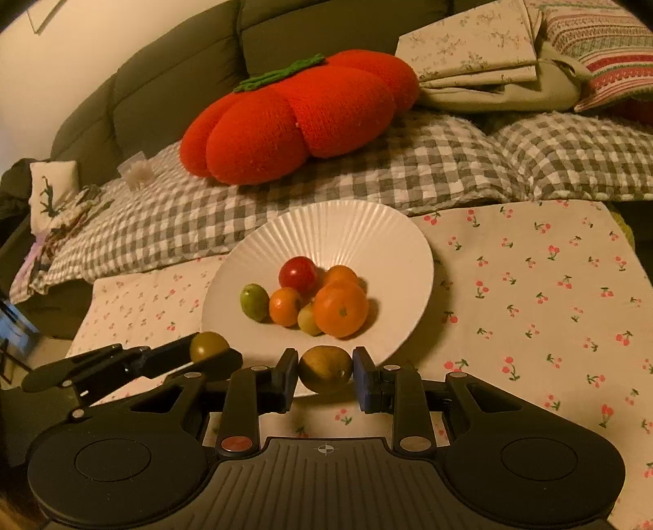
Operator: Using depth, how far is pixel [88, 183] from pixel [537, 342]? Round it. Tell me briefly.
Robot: About 140 cm apart.
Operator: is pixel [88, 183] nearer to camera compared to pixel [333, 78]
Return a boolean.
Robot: false
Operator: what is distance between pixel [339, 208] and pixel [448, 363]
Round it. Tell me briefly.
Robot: Somewhere around 19 cm.
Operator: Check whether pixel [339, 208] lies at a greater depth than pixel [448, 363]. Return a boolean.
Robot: true
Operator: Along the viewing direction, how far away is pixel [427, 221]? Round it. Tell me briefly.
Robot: I'd estimate 29 cm.
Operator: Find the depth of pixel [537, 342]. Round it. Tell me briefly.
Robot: 19 cm, roughly.
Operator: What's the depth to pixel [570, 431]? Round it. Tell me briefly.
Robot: I'd say 5 cm.
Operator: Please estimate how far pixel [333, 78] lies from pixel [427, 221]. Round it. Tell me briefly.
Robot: Looks like 19 cm.
